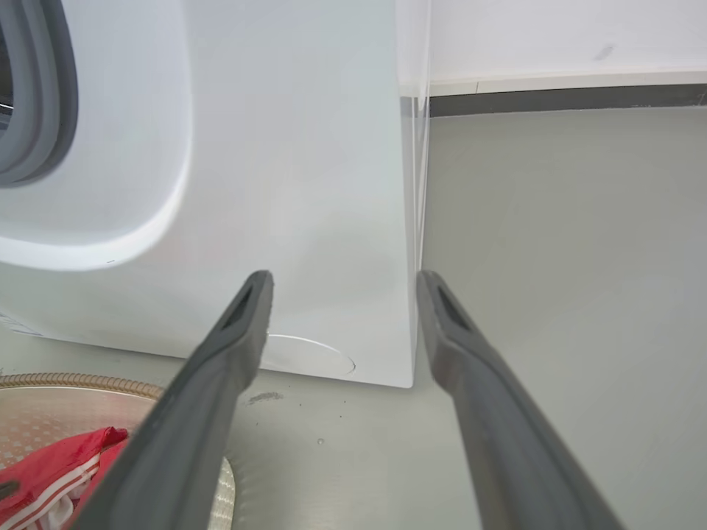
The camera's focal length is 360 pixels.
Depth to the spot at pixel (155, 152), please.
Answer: 8.0 in
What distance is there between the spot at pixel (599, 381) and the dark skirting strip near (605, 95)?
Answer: 21.7 in
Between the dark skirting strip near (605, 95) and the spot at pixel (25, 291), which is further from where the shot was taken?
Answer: the dark skirting strip near (605, 95)
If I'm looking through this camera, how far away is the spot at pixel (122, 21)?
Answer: 5.8 in
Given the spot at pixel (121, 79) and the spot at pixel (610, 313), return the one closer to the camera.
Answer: the spot at pixel (121, 79)
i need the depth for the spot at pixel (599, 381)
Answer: 15.8 in
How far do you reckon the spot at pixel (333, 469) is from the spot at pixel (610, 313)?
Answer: 14.7 in
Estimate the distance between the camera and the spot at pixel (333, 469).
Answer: 15.2 in
